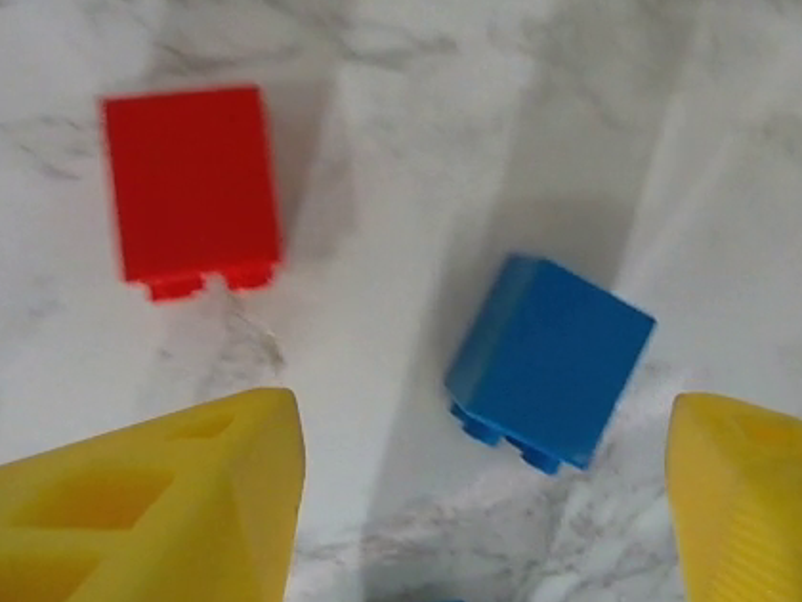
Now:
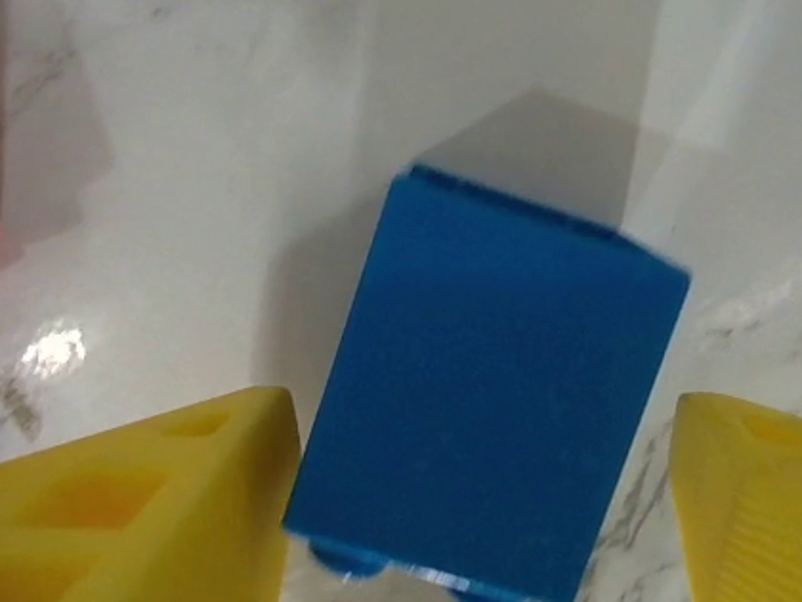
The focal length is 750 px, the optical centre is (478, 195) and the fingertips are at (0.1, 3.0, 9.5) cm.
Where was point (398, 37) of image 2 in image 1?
[514, 186]
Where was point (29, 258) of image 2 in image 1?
[299, 272]
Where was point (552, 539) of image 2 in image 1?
[575, 434]
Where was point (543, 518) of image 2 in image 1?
[576, 422]
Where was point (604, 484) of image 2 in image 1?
[598, 421]
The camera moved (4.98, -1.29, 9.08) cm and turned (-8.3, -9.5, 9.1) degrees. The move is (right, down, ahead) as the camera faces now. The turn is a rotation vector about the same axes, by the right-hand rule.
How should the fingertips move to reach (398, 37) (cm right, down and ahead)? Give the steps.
Match in image 1: (514, 186)
Lens distortion: small
With the camera's turn undone = (514, 186) rotated by (8.3, 9.5, -9.1) degrees = (631, 59)
Disparity in x = 631 − 398 = 233 px
Pixels from centre = 631 − 478 = 153 px
Depth = (focal length × move right − pixels from centre × move ahead) / disparity = (750 × 4.98 − 153 × 9.08) / 233 = (3735 − 1389.24) / 233 = 2345.76 / 233 = 10.1 cm
Right of the camera = (x − centre x) × depth / focal length = (398 − 478) × 10.1 / 750 = -1.1 cm
Down from the camera = (y − centre y) × depth / focal length = (37 − 195) × 10.1 / 750 = -2.1 cm
From the fingertips = (right, down, depth) − fingertips = (-1.1, -2.1, 10.1) − (0.1, 3.0, 9.5) = (-1.2, -5.1, 0.6) cm
Would the fingertips close on that exact spot? no
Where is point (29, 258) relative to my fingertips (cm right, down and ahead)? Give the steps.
Match in image 1: (299, 272)
Lens distortion: small
With the camera's turn undone = (299, 272) rotated by (8.3, 9.5, -9.1) degrees = (432, 180)
Disparity in x = 432 − 29 = 403 px
Pixels from centre = 432 − 478 = -46 px
Depth = (focal length × move right − pixels from centre × move ahead) / disparity = (750 × 4.98 − (-46) × 9.08) / 403 = (3735 − (-417.68)) / 403 = 4152.68 / 403 = 10.3 cm
Right of the camera = (x − centre x) × depth / focal length = (29 − 478) × 10.3 / 750 = -6.2 cm
Down from the camera = (y − centre y) × depth / focal length = (258 − 195) × 10.3 / 750 = 0.9 cm
From the fingertips = (right, down, depth) − fingertips = (-6.2, 0.9, 10.3) − (0.1, 3.0, 9.5) = (-6.3, -2.1, 0.8) cm
Would the fingertips close on that exact spot? no
